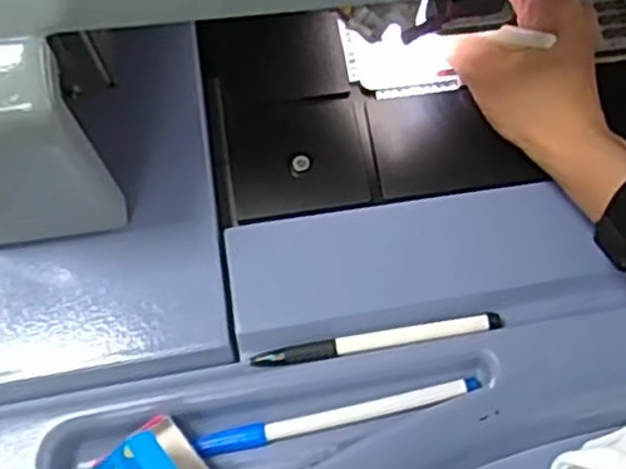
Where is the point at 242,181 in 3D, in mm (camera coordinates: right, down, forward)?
(-38, -30, 474)

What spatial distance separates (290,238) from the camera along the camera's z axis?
1.695 feet

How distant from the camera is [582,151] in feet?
1.32

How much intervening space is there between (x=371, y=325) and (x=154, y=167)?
150mm

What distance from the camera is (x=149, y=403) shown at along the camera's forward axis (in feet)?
1.41

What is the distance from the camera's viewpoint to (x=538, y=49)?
0.41 meters

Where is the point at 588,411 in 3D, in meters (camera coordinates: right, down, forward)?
(0.161, 0.104, 0.459)

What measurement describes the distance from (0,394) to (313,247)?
186 mm

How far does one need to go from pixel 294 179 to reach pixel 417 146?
0.07 meters

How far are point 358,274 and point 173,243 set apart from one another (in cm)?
11.9

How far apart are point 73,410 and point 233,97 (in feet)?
0.63

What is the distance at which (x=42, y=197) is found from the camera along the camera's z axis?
1.396ft

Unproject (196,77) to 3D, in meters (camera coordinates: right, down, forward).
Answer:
(-0.066, -0.093, 0.497)

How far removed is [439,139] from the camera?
1.556 ft

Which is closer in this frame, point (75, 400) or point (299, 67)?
point (75, 400)

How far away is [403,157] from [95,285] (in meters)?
0.18

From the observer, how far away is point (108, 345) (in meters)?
0.45

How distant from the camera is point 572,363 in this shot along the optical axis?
1.483ft

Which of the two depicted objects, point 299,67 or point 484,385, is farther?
point 299,67

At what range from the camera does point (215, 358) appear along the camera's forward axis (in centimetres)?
44.3

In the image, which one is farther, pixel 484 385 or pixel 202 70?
pixel 202 70
